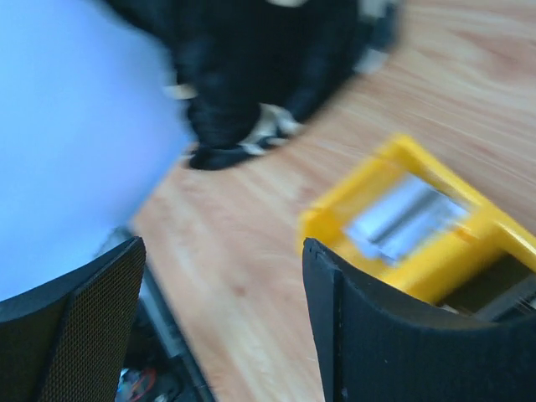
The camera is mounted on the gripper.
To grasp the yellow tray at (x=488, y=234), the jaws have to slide right.
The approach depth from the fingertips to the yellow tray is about 3.4 inches.
